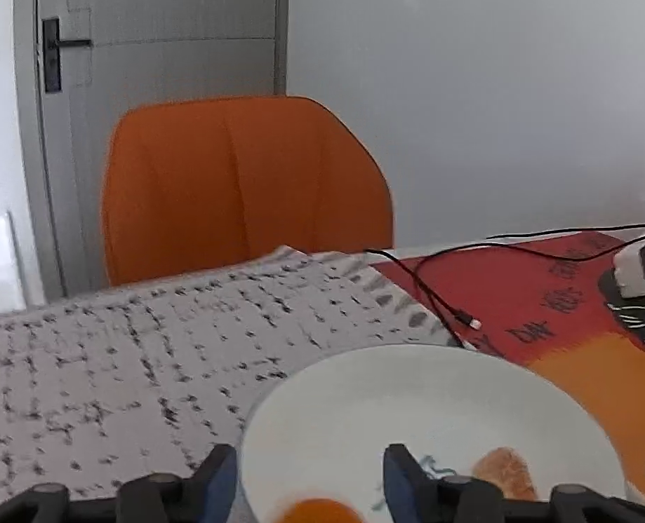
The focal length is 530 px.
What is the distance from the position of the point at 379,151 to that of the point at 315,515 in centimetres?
128.0

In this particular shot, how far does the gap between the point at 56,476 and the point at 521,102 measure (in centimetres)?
97.0

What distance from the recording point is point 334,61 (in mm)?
1480

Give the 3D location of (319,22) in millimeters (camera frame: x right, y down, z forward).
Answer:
(-6, -752, 1517)

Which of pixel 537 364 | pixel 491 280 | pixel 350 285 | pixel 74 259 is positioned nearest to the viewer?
pixel 537 364

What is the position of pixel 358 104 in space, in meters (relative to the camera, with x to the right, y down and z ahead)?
(0.102, -0.444, 1.420)

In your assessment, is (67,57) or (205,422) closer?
(205,422)

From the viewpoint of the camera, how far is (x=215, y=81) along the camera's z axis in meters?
1.653

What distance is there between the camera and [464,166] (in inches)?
43.63

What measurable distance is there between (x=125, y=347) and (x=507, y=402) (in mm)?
289

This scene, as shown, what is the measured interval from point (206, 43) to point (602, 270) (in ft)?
4.659

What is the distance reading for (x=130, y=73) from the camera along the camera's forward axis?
1.502m

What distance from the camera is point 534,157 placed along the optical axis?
3.058ft

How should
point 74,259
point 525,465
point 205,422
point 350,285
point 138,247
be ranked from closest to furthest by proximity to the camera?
point 525,465
point 205,422
point 350,285
point 138,247
point 74,259

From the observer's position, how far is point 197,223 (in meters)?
0.754

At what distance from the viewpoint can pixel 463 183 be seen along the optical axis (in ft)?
3.676

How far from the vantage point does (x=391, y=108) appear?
1.299 meters

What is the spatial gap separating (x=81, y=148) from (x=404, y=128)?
3.236ft

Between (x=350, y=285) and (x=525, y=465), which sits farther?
(x=350, y=285)

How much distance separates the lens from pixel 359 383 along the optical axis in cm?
32.3

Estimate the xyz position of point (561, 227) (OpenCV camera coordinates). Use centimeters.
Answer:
(44.4, -7.4, 90.3)

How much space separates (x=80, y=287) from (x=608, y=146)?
5.197ft

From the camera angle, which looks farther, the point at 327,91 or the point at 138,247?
the point at 327,91
